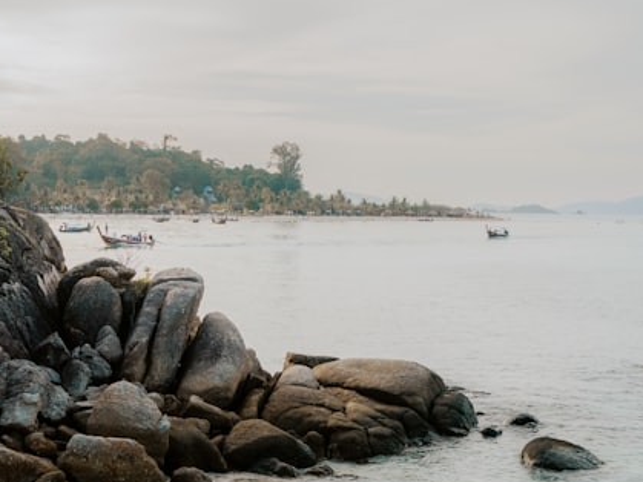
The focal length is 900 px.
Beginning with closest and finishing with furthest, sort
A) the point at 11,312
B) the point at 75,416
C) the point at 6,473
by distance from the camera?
the point at 6,473 → the point at 75,416 → the point at 11,312

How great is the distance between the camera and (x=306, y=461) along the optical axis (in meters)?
27.1

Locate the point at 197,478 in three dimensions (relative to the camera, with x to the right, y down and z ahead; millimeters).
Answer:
(-3318, 6331, 23467)

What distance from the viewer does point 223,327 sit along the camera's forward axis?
32.5 metres

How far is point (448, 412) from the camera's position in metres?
32.6

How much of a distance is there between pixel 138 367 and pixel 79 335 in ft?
9.94

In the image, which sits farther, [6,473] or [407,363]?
[407,363]

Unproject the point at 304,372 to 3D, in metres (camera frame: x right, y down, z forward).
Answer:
(-0.65, 4.75, 32.29)

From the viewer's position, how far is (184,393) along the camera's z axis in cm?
3042

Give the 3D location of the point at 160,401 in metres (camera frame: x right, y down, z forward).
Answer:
(-5.36, 5.34, 29.22)

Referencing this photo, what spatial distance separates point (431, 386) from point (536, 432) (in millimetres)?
4179

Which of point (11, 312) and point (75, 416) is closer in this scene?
point (75, 416)

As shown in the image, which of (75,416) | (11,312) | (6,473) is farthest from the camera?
(11,312)

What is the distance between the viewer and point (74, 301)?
33.2 m

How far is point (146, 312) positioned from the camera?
3290 centimetres

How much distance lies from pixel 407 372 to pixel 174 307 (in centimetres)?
886

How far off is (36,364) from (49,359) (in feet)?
5.76

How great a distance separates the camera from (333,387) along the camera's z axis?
3264 cm

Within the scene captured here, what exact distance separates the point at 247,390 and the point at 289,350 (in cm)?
1970

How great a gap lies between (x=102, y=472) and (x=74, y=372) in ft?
26.5

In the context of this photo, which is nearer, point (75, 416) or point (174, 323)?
point (75, 416)

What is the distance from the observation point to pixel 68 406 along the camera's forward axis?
2622 centimetres

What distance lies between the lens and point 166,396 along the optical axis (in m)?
29.8
